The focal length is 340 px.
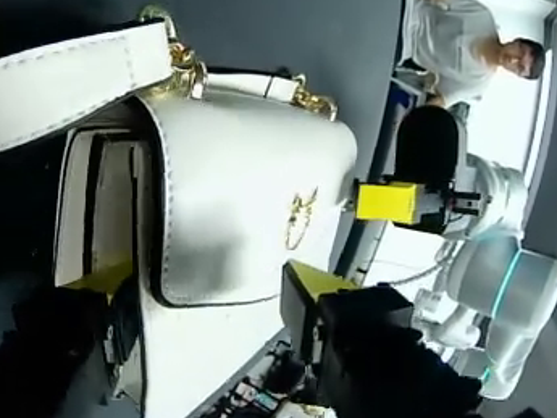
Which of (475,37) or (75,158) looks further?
(475,37)

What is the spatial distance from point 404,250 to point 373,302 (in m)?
5.014

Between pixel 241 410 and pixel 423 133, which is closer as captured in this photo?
pixel 423 133

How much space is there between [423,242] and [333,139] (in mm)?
4857

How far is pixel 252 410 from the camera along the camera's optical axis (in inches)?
118.00

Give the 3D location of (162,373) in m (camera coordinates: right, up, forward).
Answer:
(-0.035, -0.057, 0.101)

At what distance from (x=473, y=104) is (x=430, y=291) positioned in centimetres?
348.9

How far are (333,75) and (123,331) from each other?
301 mm

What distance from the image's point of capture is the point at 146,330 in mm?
90

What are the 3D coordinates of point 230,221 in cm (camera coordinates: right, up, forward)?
(-1.5, -0.4, 10.9)

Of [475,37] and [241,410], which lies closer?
[475,37]

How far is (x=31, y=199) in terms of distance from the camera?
0.091 metres

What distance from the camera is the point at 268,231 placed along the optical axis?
5.36 inches

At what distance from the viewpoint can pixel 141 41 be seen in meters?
0.063

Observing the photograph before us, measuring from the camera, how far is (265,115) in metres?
0.131

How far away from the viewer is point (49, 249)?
0.345 feet

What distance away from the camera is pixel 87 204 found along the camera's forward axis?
10.1cm
